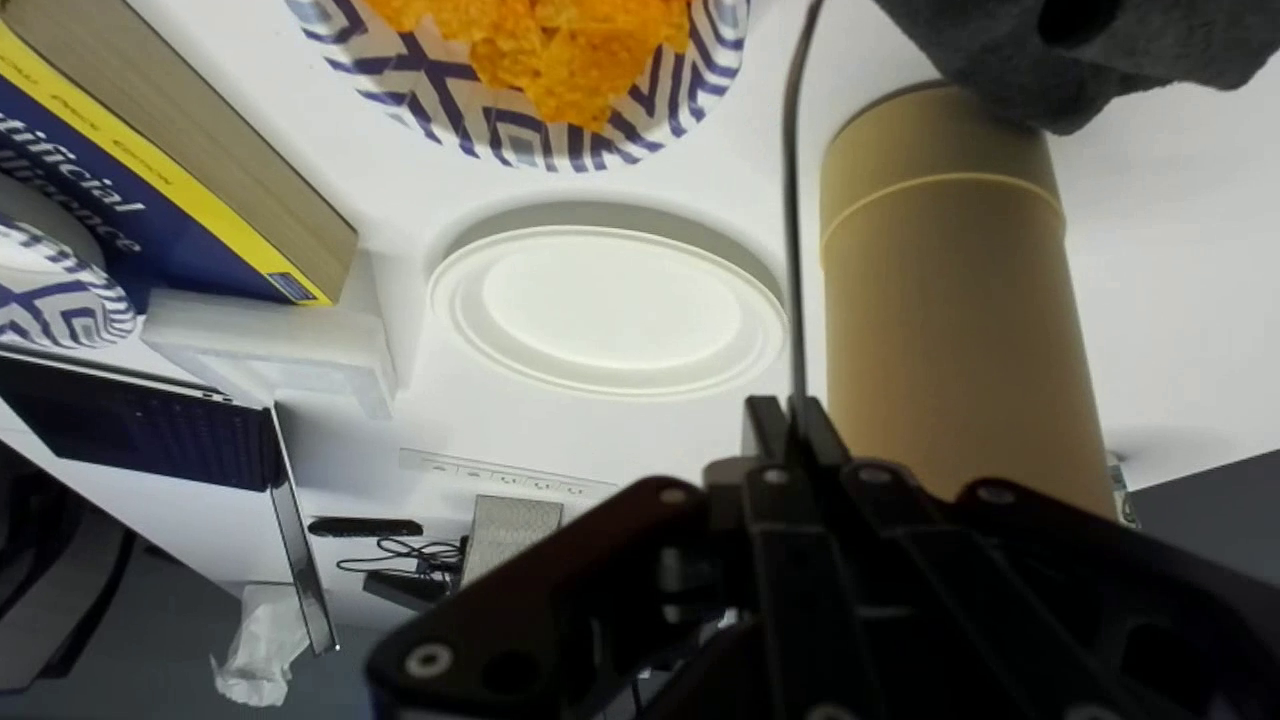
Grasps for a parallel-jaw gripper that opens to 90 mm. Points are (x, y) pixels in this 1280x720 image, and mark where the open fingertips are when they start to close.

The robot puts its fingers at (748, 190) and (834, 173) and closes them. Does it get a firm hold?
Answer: No

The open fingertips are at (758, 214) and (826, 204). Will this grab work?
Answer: No

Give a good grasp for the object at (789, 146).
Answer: [[745, 203], [833, 239]]

